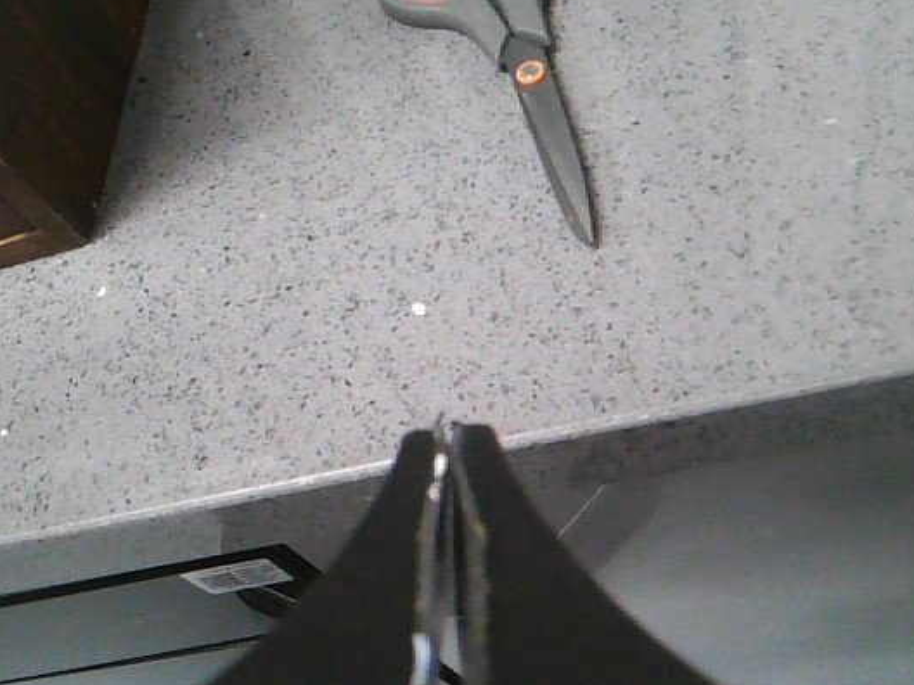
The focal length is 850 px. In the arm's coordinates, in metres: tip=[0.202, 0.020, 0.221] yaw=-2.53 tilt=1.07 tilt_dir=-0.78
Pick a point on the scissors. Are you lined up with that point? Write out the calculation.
Scissors: pixel (492, 4)
Where the gripper would land if it went straight down: (605, 676)
Offset right in the picture ~ -0.008 m
Offset up in the picture ~ 0.256 m
Picture right, in the arm's axes = (cos(yaw), sin(yaw)) = (cos(-2.53), sin(-2.53)) = (-0.819, -0.574)
Picture up, in the arm's axes = (-sin(yaw), cos(yaw)) = (0.574, -0.819)
Move = offset right * picture right + offset up * picture up = -0.008 * (-0.819, -0.574) + 0.256 * (0.574, -0.819) = (0.153, -0.205) m
Target = tip + move = (0.202, 0.020) + (0.153, -0.205) = (0.355, -0.185) m
Distance to move = sqrt(0.153**2 + (-0.205)**2) = 0.256 m
Lined up (within 0.02 m)? 0.256 >= 0.02, so no
